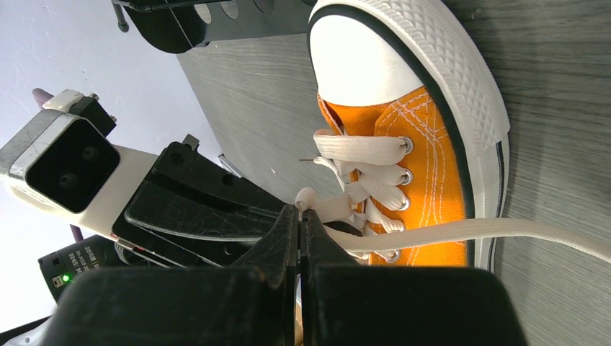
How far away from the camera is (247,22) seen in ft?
0.728

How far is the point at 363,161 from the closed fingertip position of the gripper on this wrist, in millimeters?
38

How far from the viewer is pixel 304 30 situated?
0.188 metres

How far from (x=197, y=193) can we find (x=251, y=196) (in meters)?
0.031

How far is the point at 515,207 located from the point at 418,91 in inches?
3.30

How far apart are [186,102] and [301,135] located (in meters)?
0.527

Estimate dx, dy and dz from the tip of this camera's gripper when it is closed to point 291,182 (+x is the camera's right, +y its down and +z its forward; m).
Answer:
(-0.019, -0.005, 0.283)

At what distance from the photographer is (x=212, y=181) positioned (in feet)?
0.590

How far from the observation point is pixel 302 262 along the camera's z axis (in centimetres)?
7.8

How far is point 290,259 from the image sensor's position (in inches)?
3.12

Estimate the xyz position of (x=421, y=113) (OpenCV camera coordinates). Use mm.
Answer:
(45, -24, 123)

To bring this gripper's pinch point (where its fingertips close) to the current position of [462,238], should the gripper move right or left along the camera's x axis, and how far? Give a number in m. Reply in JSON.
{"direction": "right", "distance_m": 0.065}

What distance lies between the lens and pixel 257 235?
6.48 inches

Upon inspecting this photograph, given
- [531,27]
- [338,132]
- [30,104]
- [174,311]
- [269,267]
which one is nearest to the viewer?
[174,311]

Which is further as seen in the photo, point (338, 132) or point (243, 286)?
point (338, 132)

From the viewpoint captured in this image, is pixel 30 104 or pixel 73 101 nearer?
pixel 73 101

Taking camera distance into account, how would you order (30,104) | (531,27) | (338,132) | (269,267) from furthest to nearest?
(30,104) > (338,132) > (531,27) > (269,267)

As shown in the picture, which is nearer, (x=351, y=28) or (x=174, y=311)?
(x=174, y=311)

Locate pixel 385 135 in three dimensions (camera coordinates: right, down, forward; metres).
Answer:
(0.034, -0.017, 0.136)

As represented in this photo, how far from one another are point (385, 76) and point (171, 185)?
130 mm

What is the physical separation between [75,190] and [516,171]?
0.220 m

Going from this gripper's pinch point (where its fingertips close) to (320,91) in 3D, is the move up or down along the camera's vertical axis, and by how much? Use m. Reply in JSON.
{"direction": "up", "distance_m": 0.059}

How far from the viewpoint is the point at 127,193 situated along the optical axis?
0.179m

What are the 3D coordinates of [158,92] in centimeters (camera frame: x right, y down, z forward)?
(-33.6, -18.4, 70.1)

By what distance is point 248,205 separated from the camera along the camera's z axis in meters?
0.174

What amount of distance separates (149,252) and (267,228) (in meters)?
0.071

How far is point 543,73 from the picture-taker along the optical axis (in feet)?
0.366
